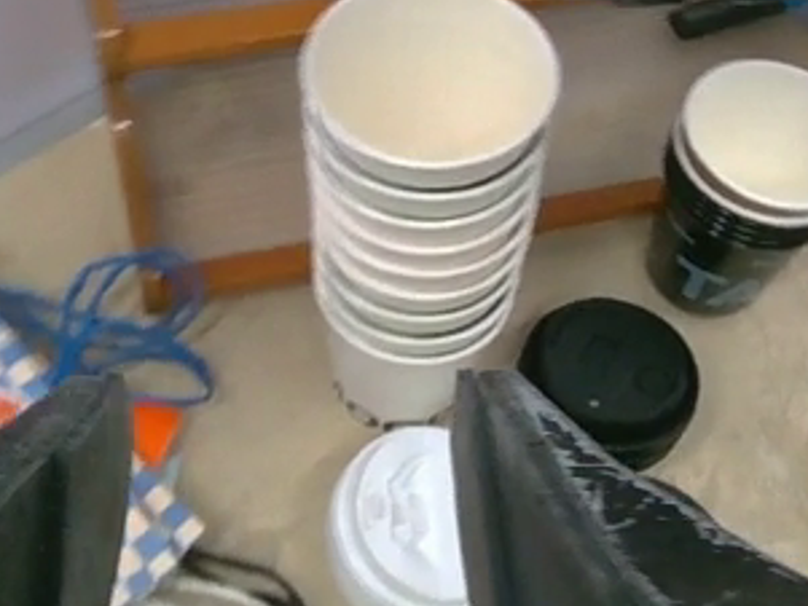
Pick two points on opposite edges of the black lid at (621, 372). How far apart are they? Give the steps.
True span: about 8.4 cm
Opposite edges: (554, 312), (683, 429)
Span in the image = sqrt((683 - 554)^2 + (429 - 312)^2) = 174 px
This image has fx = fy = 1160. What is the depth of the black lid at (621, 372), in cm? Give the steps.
Distance from the camera = focal length * true span / span in the image = 1160 * 8.4 / 174 = 56.0 cm
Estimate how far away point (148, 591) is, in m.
0.500
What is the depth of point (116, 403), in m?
0.135
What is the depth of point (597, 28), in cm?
74.3
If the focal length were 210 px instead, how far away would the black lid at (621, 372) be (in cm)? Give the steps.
Distance from the camera = focal length * true span / span in the image = 210 * 8.4 / 174 = 10.1 cm
